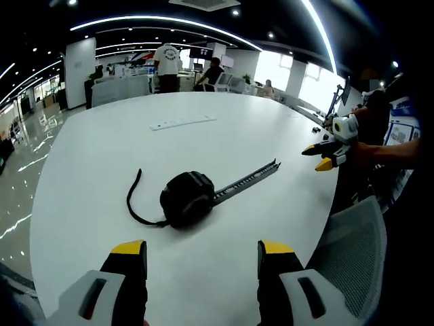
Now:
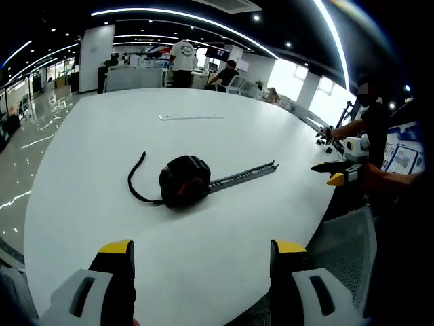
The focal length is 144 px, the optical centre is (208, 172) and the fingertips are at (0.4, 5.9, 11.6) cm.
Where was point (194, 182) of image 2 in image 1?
[198, 201]
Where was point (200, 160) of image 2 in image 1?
[201, 175]
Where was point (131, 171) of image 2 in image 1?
[129, 192]
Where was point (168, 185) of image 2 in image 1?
[171, 205]
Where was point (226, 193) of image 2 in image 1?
[231, 203]
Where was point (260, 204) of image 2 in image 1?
[267, 209]
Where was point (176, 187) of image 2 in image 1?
[180, 206]
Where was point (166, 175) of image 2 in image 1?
[167, 196]
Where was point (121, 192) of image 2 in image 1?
[120, 216]
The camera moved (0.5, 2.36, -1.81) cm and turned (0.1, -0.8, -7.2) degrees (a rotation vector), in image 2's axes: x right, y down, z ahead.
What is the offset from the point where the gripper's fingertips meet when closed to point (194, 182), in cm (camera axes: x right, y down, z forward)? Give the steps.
In image 1: (198, 201)
Lens distortion: small
Corrected for the turn = (198, 201) rotated by (-0.1, 0.8, 7.2) degrees = (196, 200)
Disparity in y = 200 − 182 = 18 px
Pixels from centre = 200 − 172 = 28 px
Depth = (focal length × move down − pixels from centre × move ahead) ÷ disparity = (144 × 2.36 − 28 × (-1.81)) ÷ 18 = (339.84 − (-50.68)) ÷ 18 = 390.52 ÷ 18 = 21.7 cm
Right of the camera = (x − centre x) × depth ÷ focal length = (194 − 208) × 21.7 ÷ 144 = -2.1 cm
Down from the camera = (y − centre y) × depth ÷ focal length = (182 − 172) × 21.7 ÷ 144 = 1.5 cm
From the fingertips = (right, down, depth) − fingertips = (-2.1, 1.5, 21.7) − (0.4, 5.9, 11.6) = (-2.5, -4.4, 10.1) cm
Between the fingers? no
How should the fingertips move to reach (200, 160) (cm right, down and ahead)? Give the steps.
In image 1: (201, 175)
Lens distortion: small
Corrected for the turn = (201, 175) rotated by (-0.1, 0.8, 7.2) degrees = (203, 174)
Disparity in y = 174 − 160 = 14 px
Pixels from centre = 174 − 172 = 2 px
Depth = (focal length × move down − pixels from centre × move ahead) ÷ disparity = (144 × 2.36 − 2 × (-1.81)) ÷ 14 = (339.84 − (-3.62)) ÷ 14 = 343.46 ÷ 14 = 24.5 cm
Right of the camera = (x − centre x) × depth ÷ focal length = (200 − 208) × 24.5 ÷ 144 = -1.4 cm
Down from the camera = (y − centre y) × depth ÷ focal length = (160 − 172) × 24.5 ÷ 144 = -2.0 cm
From the fingertips = (right, down, depth) − fingertips = (-1.4, -2.0, 24.5) − (0.4, 5.9, 11.6) = (-1.8, -7.9, 12.9) cm
Between the fingers? no
